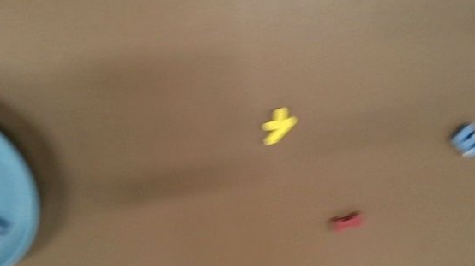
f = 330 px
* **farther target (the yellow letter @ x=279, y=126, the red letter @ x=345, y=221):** the red letter
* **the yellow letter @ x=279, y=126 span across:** 2.0 cm
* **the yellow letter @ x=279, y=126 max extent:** 3.7 cm
